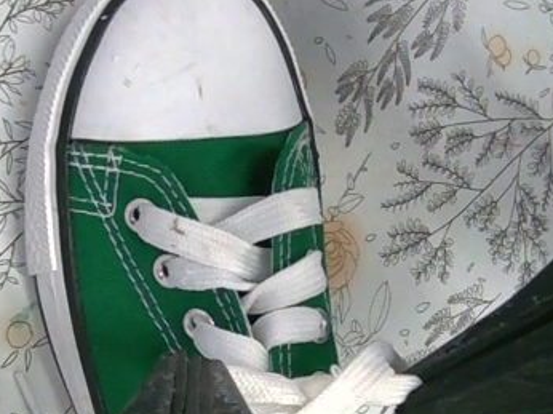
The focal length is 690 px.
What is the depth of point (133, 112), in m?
0.188
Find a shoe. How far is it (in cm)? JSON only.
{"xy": [175, 208], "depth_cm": 18.6}
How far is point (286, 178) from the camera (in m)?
0.192
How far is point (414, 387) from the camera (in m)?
0.183
